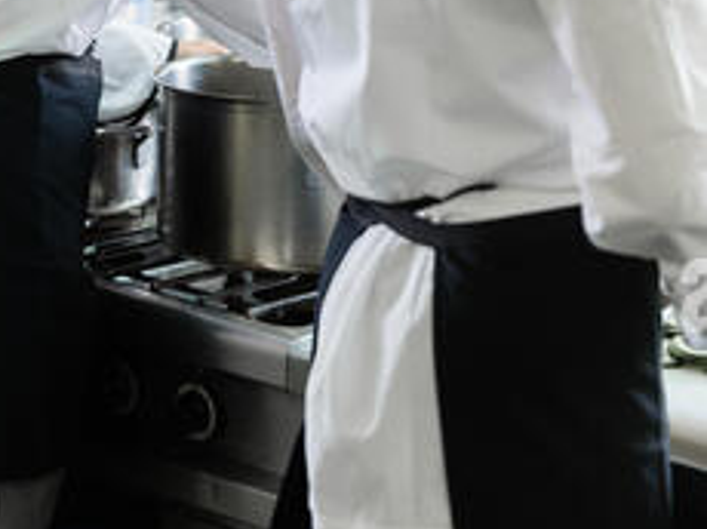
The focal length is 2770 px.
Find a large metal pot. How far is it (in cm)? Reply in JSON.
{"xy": [235, 170], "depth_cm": 294.3}
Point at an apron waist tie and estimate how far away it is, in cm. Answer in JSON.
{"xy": [459, 229], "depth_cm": 237.5}
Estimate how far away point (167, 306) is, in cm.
294.4
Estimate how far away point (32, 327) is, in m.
2.875
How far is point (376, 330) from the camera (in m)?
2.432
